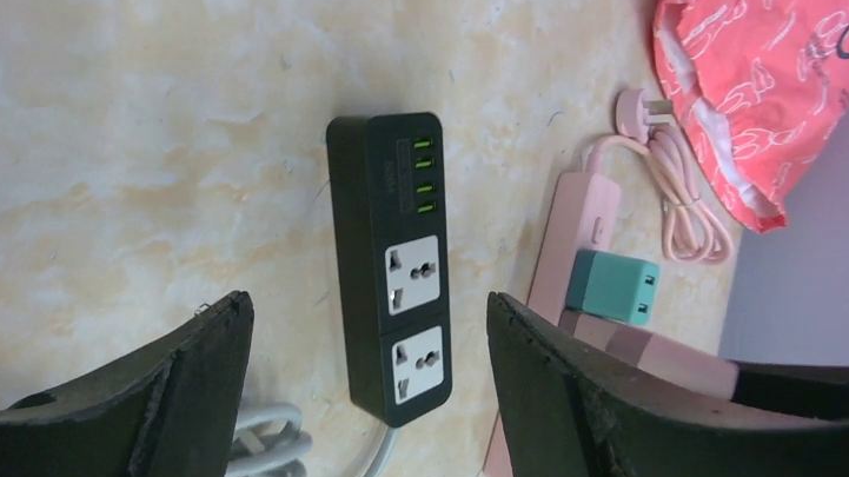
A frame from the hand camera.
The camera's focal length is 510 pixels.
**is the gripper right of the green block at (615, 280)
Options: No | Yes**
No

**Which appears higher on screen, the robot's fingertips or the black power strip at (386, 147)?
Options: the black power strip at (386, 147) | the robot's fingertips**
the black power strip at (386, 147)

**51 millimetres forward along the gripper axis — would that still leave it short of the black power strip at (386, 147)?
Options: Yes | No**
Yes

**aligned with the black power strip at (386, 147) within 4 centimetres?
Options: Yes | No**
Yes

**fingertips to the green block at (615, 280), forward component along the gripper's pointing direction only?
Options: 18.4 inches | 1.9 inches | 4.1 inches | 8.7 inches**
4.1 inches

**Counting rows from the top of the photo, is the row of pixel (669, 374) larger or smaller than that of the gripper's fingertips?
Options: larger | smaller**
larger

